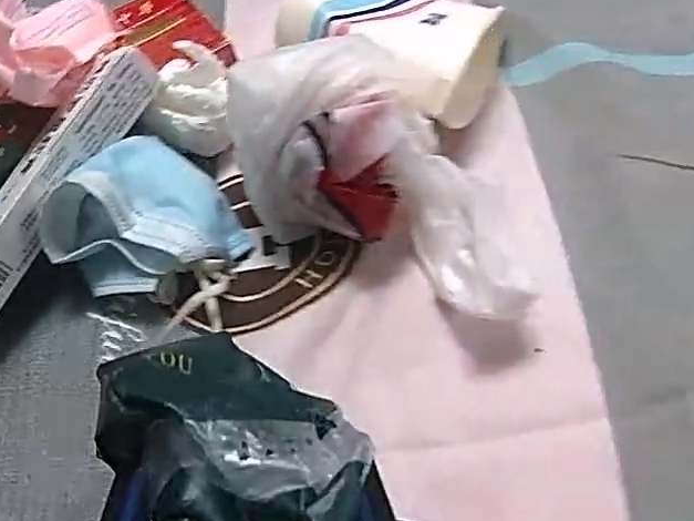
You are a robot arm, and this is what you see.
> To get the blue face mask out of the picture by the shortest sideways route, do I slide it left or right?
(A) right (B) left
B
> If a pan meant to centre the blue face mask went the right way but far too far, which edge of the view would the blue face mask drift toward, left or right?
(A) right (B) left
A
